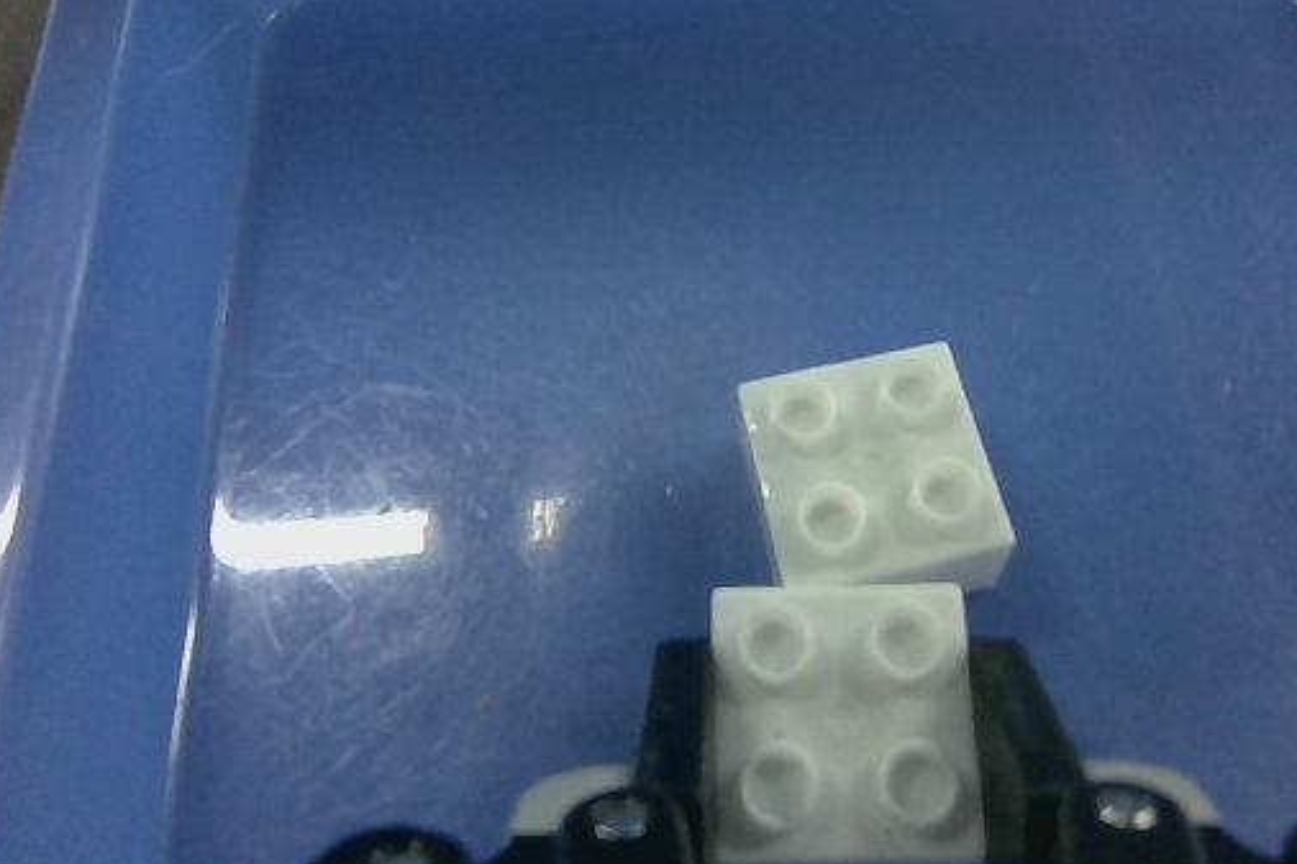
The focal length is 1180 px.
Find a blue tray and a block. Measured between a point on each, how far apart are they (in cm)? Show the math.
Blue tray: pixel (480, 119), depth ≈ 22.5 cm
Block: pixel (867, 452), depth ≈ 16.6 cm
Difference in the image plane ≈ 8.7 cm
Depth difference = 22.5 - 16.6 = 5.9 cm
Total distance = √(difference in the image plane² + depth difference²) = √(8.7² + 5.9²) = 10.5 cm
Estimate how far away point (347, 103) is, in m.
0.23
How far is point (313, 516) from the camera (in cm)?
18.4
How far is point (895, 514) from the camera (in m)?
0.16
